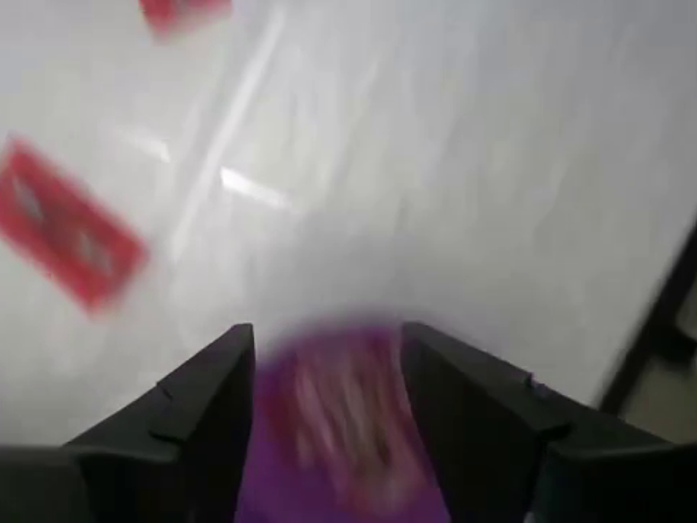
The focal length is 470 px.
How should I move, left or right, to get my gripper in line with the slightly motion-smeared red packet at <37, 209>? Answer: left
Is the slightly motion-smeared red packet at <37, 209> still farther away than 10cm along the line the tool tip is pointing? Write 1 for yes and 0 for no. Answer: 1
